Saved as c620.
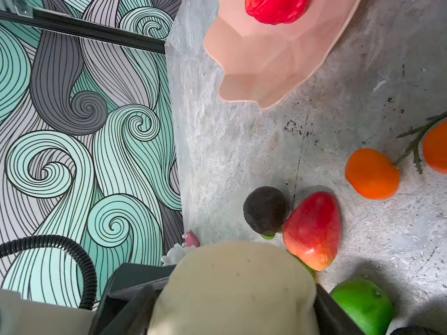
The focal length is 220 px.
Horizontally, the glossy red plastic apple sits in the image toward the right.
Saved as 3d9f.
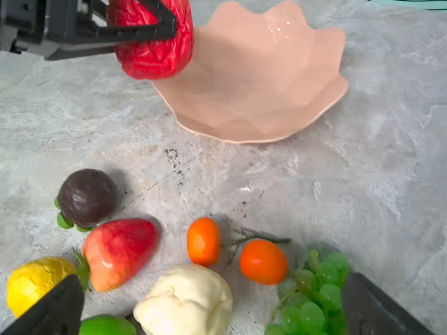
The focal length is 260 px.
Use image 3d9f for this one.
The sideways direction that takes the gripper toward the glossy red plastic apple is left.
